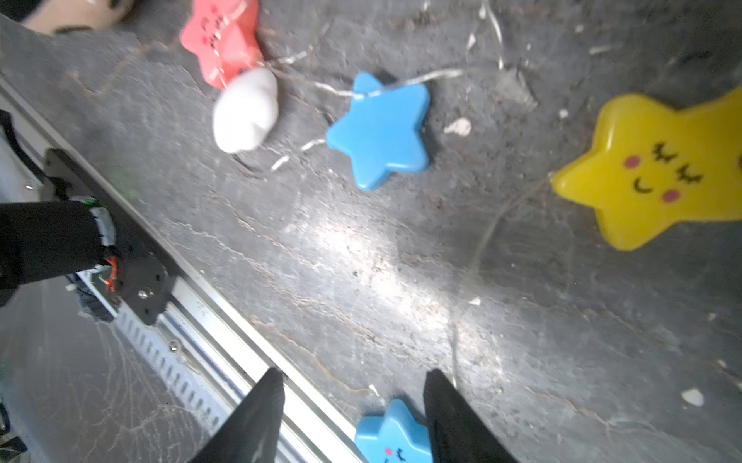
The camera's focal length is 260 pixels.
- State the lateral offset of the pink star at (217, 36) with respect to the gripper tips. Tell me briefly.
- 9 centimetres left.
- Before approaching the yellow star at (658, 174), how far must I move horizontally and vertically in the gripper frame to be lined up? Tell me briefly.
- The gripper should go 11 centimetres right and 6 centimetres up.
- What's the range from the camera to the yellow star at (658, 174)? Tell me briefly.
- I'd say 10 centimetres.
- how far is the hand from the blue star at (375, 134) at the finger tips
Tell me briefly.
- approx 11 centimetres
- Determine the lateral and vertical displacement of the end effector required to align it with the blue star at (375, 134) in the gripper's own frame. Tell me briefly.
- Shift 1 centimetre right and 7 centimetres up.
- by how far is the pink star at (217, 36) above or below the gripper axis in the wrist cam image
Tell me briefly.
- Nudge it 12 centimetres up.
